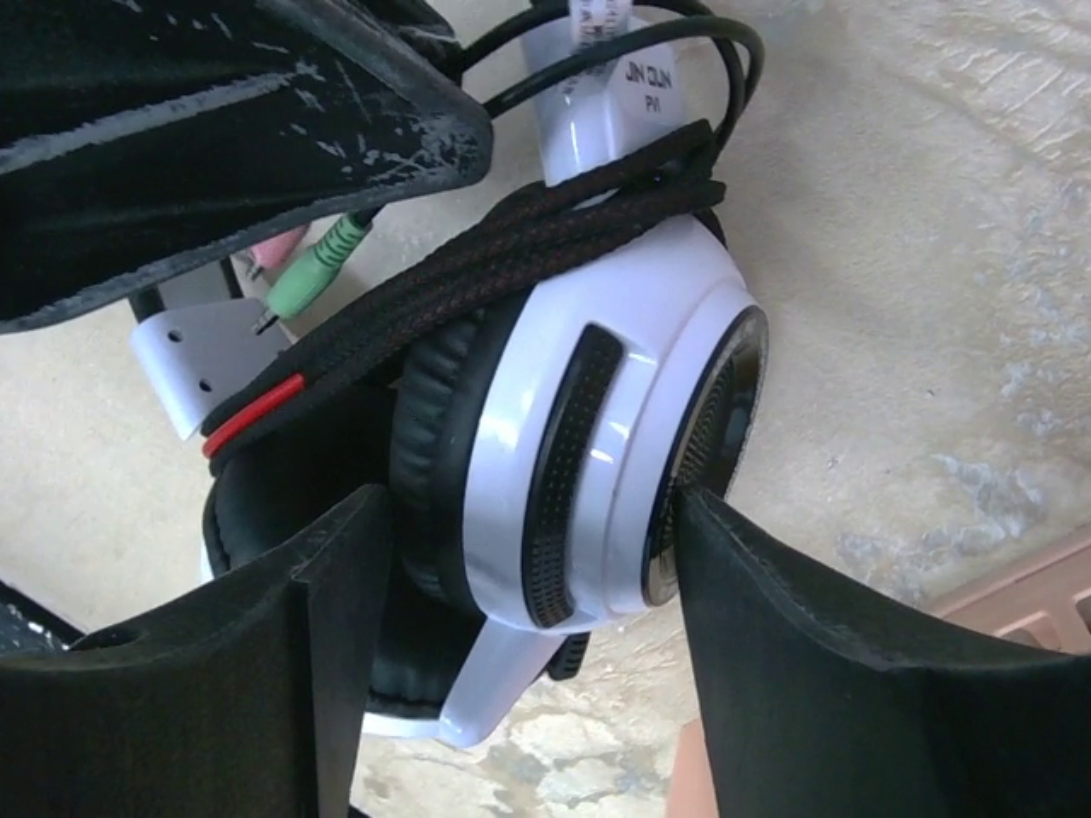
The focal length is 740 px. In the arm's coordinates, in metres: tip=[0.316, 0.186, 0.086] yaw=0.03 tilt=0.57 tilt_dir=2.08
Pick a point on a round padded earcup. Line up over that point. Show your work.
Round padded earcup: pixel (452, 358)
Going straight down, the gripper lands at: (531, 496)
Gap right in the picture ≈ -0.011 m
Gap up in the picture ≈ 0.031 m
Picture right, in the arm's axes = (cos(yaw), sin(yaw)) = (cos(0.03), sin(0.03)) = (1.000, 0.030)
Picture up, in the arm's axes = (-sin(yaw), cos(yaw)) = (-0.030, 1.000)
Move = gap right * picture right + gap up * picture up = -0.011 * (1.000, 0.030) + 0.031 * (-0.030, 1.000) = (-0.012, 0.031) m
Goal = tip + move = (0.316, 0.186) + (-0.012, 0.031) = (0.304, 0.217) m
Distance to move = sqrt((-0.012)^2 + 0.031^2) = 0.033 m
Lined up to begin with (within 0.02 m)? 0.033 >= 0.02, so no
